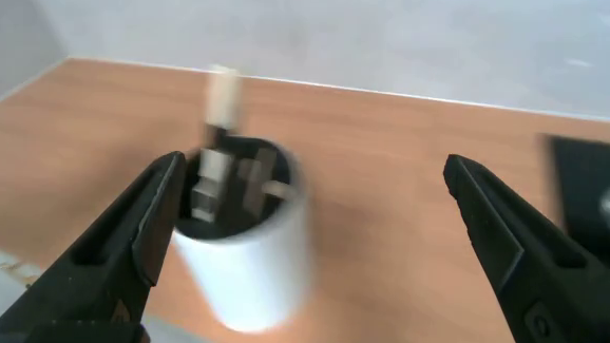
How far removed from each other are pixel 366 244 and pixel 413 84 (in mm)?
351

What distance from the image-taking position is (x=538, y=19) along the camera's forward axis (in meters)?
0.537

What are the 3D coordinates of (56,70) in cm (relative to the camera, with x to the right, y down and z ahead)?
(-73.6, -30.1, 97.4)

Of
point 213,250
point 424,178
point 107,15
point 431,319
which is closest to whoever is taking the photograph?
point 213,250

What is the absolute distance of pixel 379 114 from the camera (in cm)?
71.6

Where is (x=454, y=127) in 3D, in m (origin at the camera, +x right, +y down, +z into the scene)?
(0.286, -0.085, 0.663)

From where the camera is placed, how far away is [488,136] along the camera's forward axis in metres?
0.641

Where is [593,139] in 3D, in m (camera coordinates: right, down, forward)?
(0.506, -0.056, 0.610)

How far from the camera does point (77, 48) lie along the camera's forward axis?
38.85 inches

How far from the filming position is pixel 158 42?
850 millimetres

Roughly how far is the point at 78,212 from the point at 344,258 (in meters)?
0.458

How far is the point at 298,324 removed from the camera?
446mm

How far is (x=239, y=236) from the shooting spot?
316 mm

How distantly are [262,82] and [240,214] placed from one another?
55.5 cm

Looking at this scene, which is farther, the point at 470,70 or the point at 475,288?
the point at 470,70

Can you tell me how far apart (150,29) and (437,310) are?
86.2 cm

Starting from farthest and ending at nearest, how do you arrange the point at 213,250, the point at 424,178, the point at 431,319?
the point at 424,178, the point at 431,319, the point at 213,250

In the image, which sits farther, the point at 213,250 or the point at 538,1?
the point at 538,1

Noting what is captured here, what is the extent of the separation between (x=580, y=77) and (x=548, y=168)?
0.511ft

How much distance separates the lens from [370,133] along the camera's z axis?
0.691 metres

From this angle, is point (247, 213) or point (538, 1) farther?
point (538, 1)

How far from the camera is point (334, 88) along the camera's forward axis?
0.762m

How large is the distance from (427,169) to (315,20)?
35.7 centimetres
